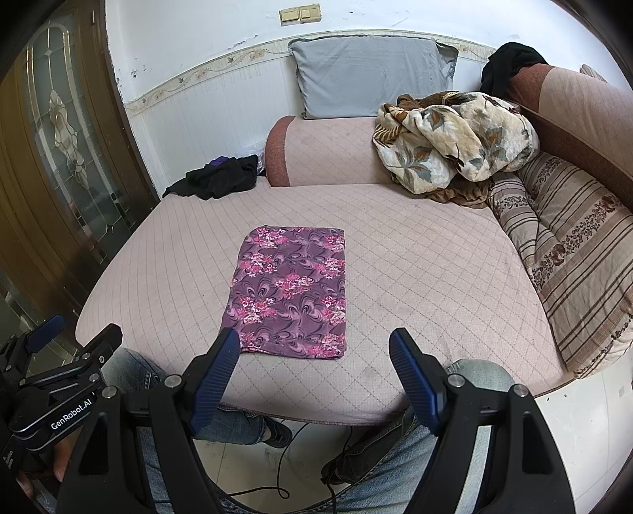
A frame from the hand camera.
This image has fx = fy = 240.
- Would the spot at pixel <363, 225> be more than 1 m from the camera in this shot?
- No.
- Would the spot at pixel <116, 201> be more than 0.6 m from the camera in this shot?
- Yes.
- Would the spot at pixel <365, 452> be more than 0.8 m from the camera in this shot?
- No.
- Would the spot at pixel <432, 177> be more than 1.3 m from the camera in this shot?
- No.
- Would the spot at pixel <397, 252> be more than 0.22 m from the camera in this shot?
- Yes.
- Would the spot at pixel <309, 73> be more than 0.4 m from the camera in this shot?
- Yes.
